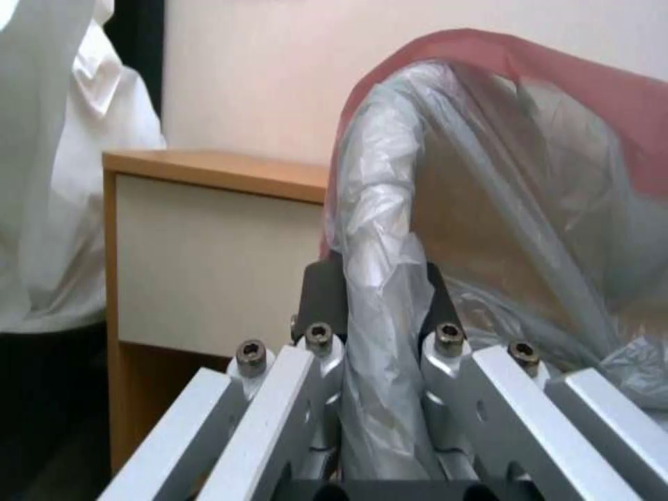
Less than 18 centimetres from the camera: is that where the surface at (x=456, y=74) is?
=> yes
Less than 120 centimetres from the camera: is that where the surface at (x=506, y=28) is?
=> yes
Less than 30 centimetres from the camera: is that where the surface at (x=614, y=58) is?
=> no
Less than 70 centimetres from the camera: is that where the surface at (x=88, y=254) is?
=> yes
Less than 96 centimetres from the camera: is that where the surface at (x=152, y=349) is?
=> yes
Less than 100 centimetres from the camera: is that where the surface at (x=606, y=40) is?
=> yes
